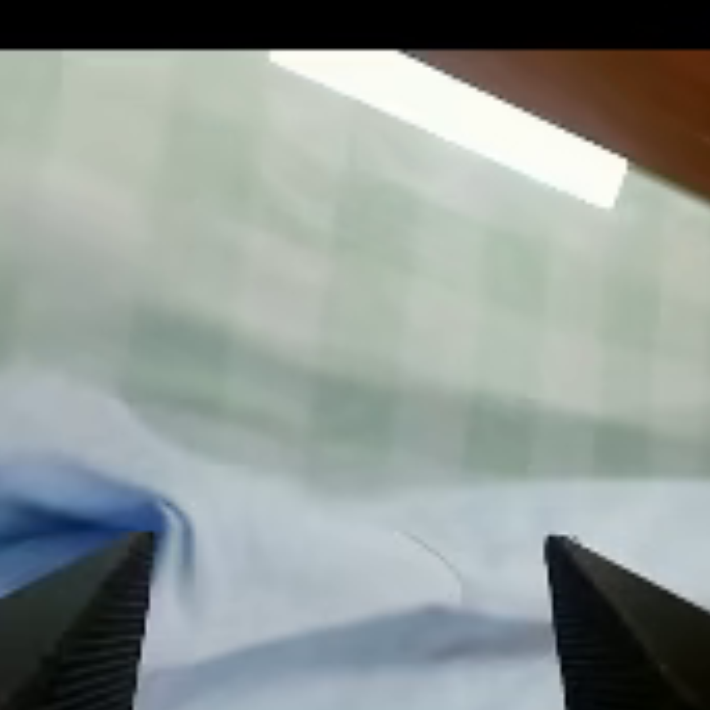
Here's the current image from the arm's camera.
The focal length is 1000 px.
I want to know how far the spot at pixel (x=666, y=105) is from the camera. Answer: around 533 millimeters
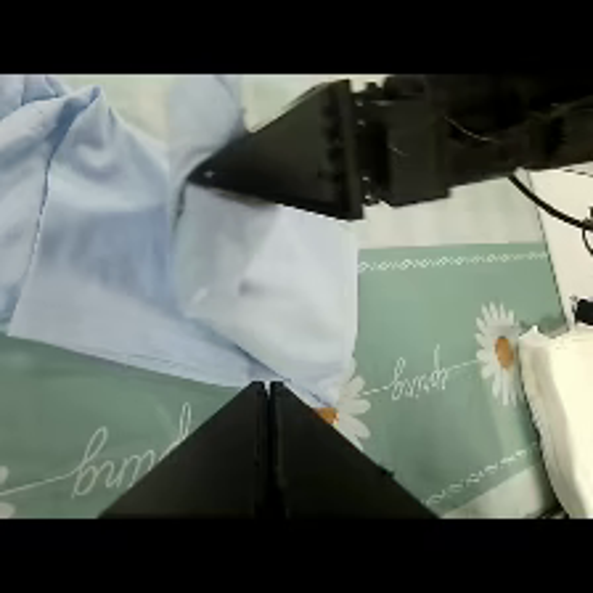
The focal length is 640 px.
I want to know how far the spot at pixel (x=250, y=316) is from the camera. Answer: around 471 millimeters
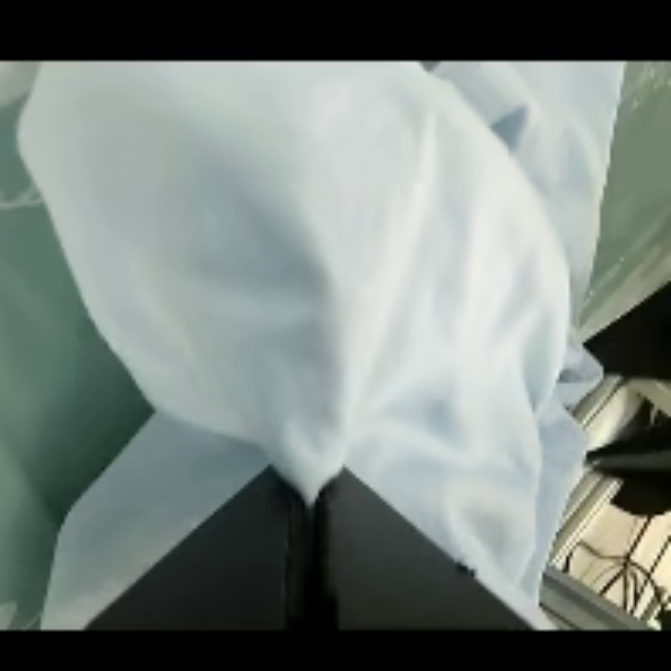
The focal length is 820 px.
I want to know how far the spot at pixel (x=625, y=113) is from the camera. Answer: around 405 millimeters
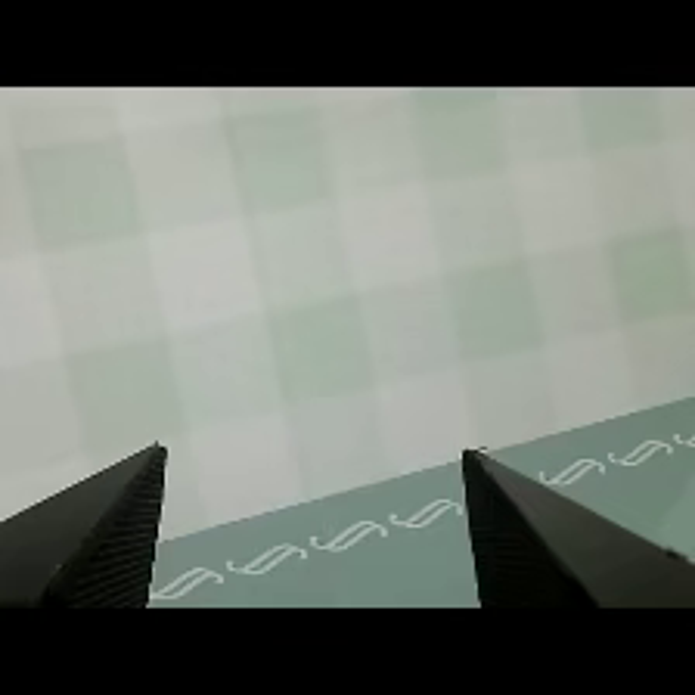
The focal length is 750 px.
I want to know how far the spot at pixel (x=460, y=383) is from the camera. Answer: around 321 millimeters
